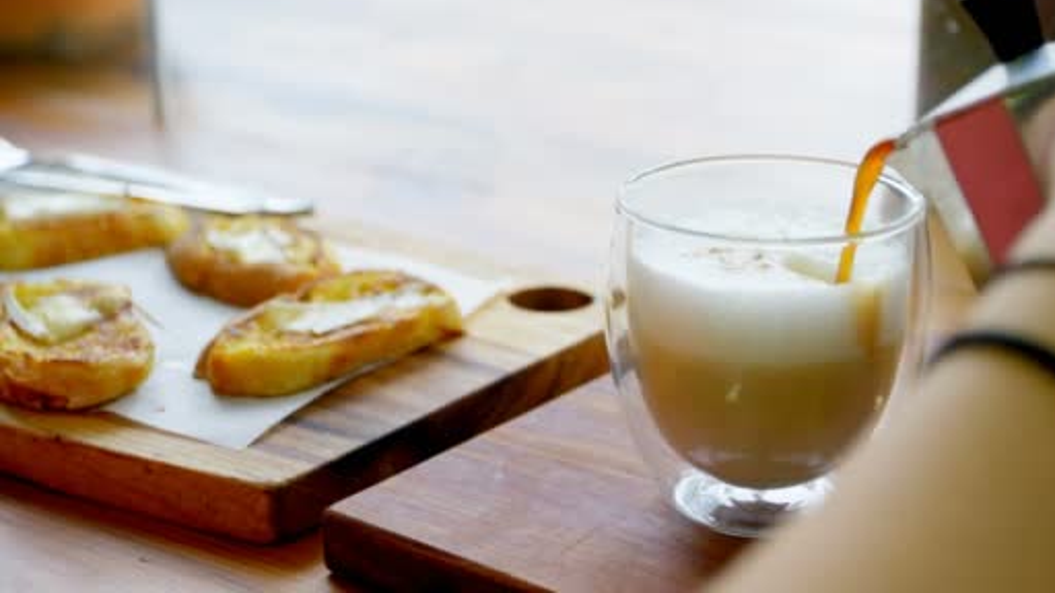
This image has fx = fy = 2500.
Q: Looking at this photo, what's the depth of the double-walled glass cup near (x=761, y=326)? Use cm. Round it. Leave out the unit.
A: 65
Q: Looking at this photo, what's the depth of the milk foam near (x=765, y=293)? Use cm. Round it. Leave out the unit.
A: 64
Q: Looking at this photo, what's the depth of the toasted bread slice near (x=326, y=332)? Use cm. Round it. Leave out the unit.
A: 78
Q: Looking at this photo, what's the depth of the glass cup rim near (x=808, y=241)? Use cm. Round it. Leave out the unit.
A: 65
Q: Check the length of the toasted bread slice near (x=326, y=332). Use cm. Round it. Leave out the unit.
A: 8
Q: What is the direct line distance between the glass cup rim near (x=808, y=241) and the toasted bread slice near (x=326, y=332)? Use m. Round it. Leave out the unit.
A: 0.20
